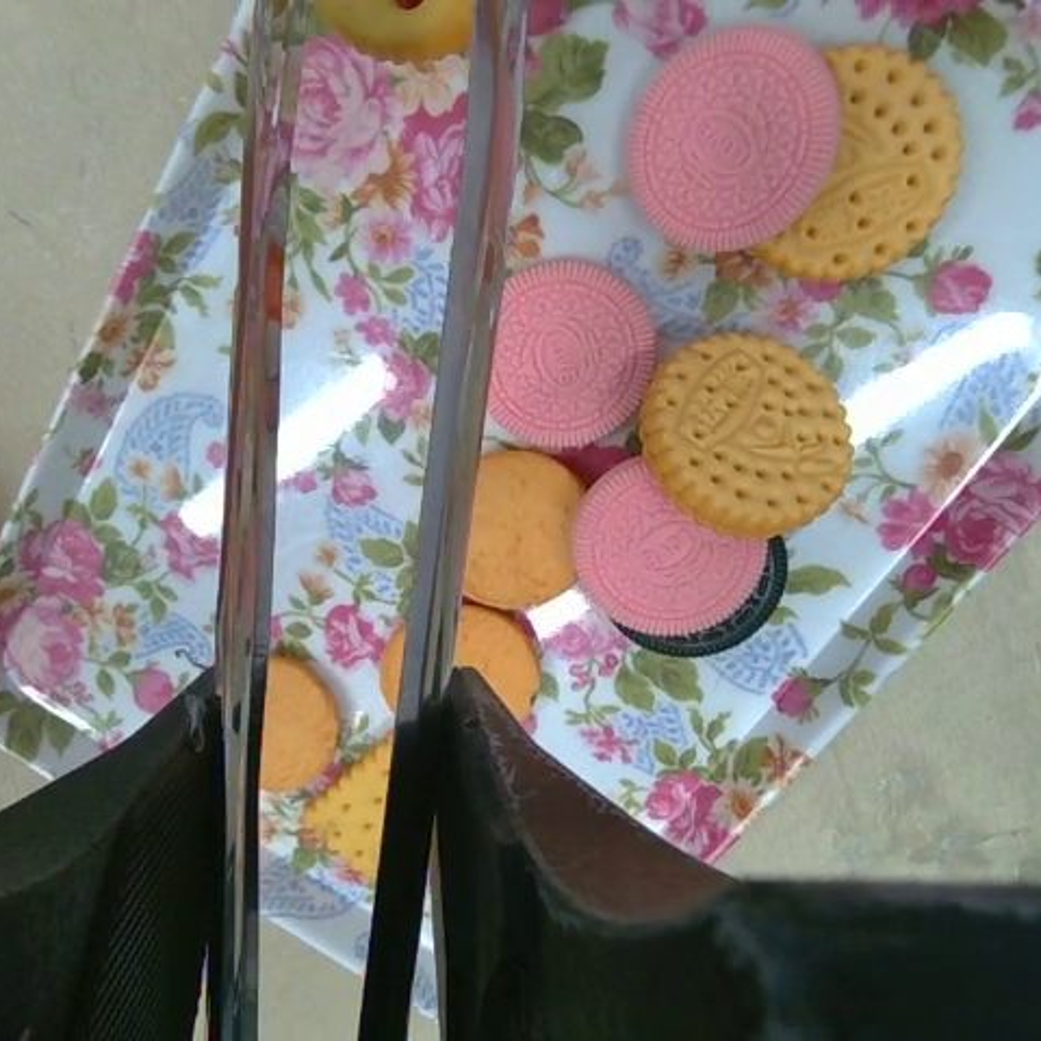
Question: If this photo were flipped left-to-right, on which side would the tan cookie at (881, 204) appear, right or left?
Answer: Left

Question: Which image direction, right or left, takes a centred tool away from the floral tray at (1016, 337)?
Answer: Left

